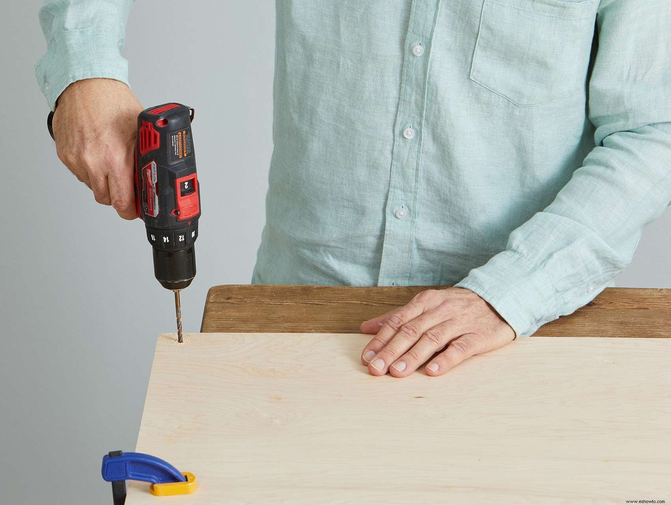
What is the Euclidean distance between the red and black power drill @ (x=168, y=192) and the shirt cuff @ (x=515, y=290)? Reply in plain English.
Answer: In the real scene, the red and black power drill @ (x=168, y=192) and the shirt cuff @ (x=515, y=290) are separated by 37.1 cm, point to point.
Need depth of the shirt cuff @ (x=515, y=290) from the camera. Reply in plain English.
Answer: The shirt cuff @ (x=515, y=290) is at a depth of 102.2 cm.
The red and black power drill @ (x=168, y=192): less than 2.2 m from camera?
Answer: Yep
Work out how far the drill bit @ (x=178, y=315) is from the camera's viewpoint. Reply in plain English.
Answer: In camera coordinates, the drill bit @ (x=178, y=315) has a depth of 102.3 cm.
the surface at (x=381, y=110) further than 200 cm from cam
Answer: Nope
